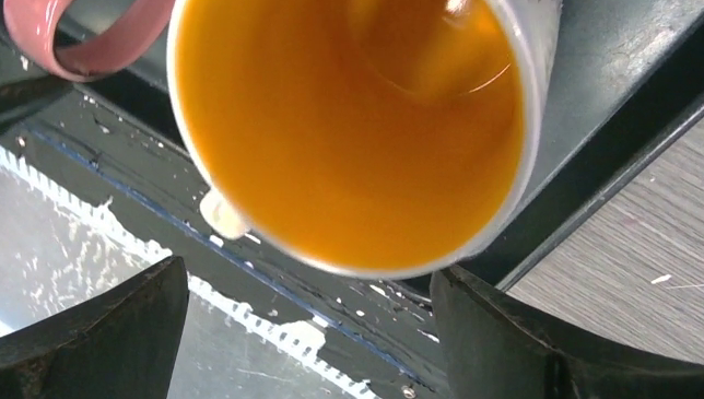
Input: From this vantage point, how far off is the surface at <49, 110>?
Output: approx. 32.8 cm
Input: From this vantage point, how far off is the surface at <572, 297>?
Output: approx. 25.2 cm
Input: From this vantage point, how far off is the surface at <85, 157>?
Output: approx. 34.0 cm
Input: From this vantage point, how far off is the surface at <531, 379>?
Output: approx. 8.2 cm
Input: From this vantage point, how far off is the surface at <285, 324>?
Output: approx. 35.3 cm
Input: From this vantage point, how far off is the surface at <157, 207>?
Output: approx. 33.9 cm
